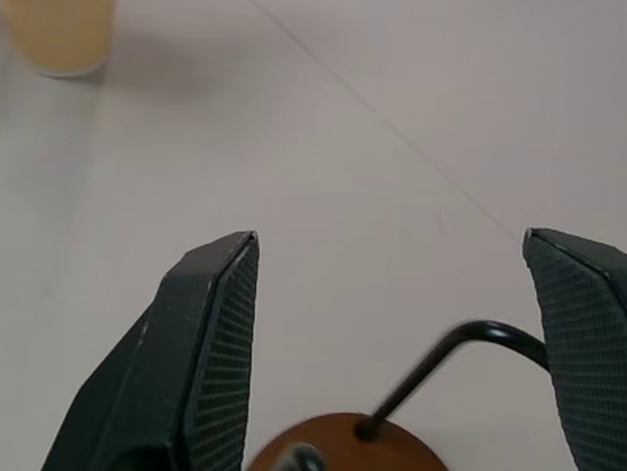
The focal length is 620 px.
When you look at this picture and think about how far things are from the camera, which would you say is nearer, pixel (x=157, y=299) or pixel (x=8, y=222)? Answer in a sentence.
Of pixel (x=157, y=299) and pixel (x=8, y=222), the one in front from the camera's view is pixel (x=157, y=299).
camera to pixel (x=85, y=0) distance pls
A rough figure will do. Answer in a sentence.
The photo places pixel (x=85, y=0) at a depth of 30 centimeters.
Would you say pixel (x=124, y=108) is behind pixel (x=555, y=254), depth-wise, from the camera's view? Write 1 for yes and 0 for no.
1
distance from pixel (x=235, y=321) to pixel (x=555, y=254)? A rough figure will do. Answer in a sentence.
A string stretched from pixel (x=235, y=321) to pixel (x=555, y=254) would measure 5 centimeters.
How far from the camera would you say pixel (x=75, y=13) is? A rough figure will do. Answer in a sentence.
The distance from the camera to pixel (x=75, y=13) is 30 centimeters.
Are the camera and pixel (x=235, y=321) more than 10 centimeters apart? Write 1 for yes and 0 for no.
0
dist pixel (x=157, y=299) to pixel (x=85, y=0)? A rough figure will do. Answer in a sentence.
The distance of pixel (x=157, y=299) from pixel (x=85, y=0) is about 27 centimeters.
